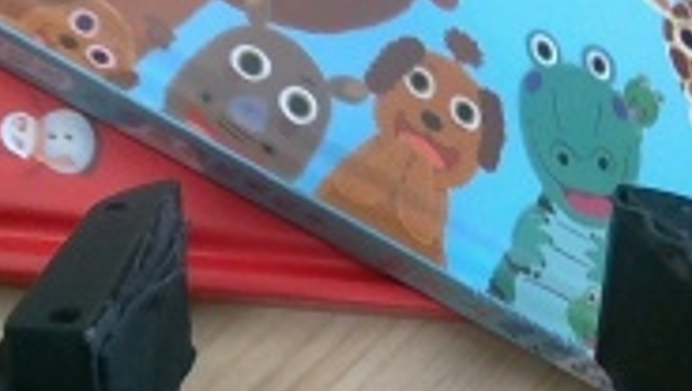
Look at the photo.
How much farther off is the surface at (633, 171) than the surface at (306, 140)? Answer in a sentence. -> The extra depth of the surface at (633, 171) over the surface at (306, 140) is 3.6 cm.
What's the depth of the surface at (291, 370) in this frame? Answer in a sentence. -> Measured from the camera, the surface at (291, 370) is 13.6 cm away.
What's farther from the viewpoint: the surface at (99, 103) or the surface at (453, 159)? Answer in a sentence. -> Out of the surface at (99, 103) and the surface at (453, 159), the one further from the camera is the surface at (453, 159).
